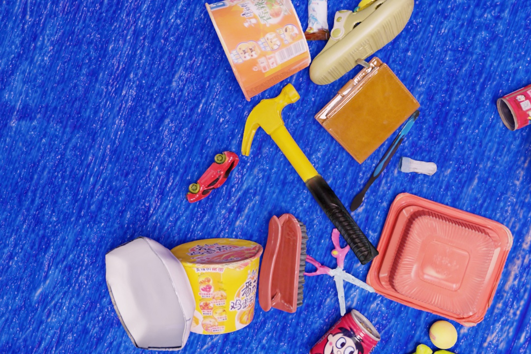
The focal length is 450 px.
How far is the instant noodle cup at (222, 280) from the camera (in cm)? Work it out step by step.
Edge pixels: (216, 238), (216, 334)
Physical size ≈ 14.3 cm
Size in pixels = 334 - 238 = 96 px
Depth = focal length * physical size / size in pixels = 450 * 14.3 / 96 = 67.0 cm
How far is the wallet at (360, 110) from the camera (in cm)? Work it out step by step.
Edge pixels: (336, 140), (399, 79)
Physical size ≈ 13.3 cm
Size in pixels = sqrt((399 - 336)^2 + (140 - 79)^2) = 88 px
Depth = focal length * physical size / size in pixels = 450 * 13.3 / 88 = 68.0 cm
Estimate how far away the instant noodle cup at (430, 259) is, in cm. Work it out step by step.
Edge pixels: (380, 237), (499, 279)
Physical size ≈ 18.5 cm
Size in pixels = sqrt((499 - 380)^2 + (279 - 237)^2) = 126 px
Depth = focal length * physical size / size in pixels = 450 * 18.5 / 126 = 66.1 cm
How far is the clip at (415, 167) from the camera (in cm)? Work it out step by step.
Edge pixels: (399, 163), (437, 170)
Physical size ≈ 5.9 cm
Size in pixels = sqrt((437 - 399)^2 + (170 - 163)^2) = 39 px
Depth = focal length * physical size / size in pixels = 450 * 5.9 / 39 = 68.1 cm
